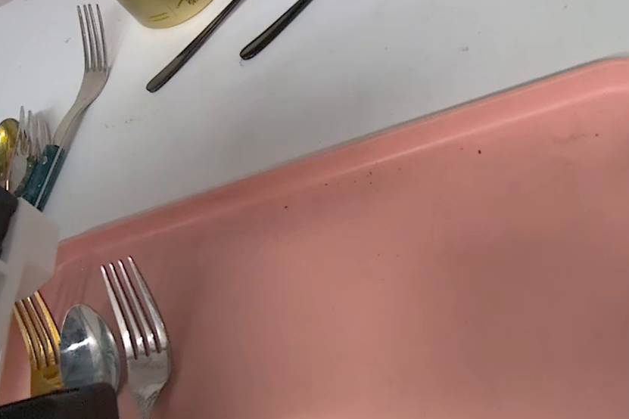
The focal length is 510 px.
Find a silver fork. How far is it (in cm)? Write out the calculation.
Position in the image: (135, 309)
Opposite edges: (124, 261), (157, 400)
Apparent size = sqrt((157 - 124)^2 + (400 - 261)^2) = 143 px
Physical size: about 8.2 cm
Depth = focal length * physical size / apparent size = 510 * 8.2 / 143 = 29.2 cm
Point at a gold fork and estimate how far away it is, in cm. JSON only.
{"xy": [35, 319], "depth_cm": 29.5}
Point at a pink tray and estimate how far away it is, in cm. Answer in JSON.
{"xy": [484, 309], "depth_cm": 22.1}
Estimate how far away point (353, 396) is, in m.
0.23
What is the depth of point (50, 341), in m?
0.29
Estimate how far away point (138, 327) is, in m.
0.28
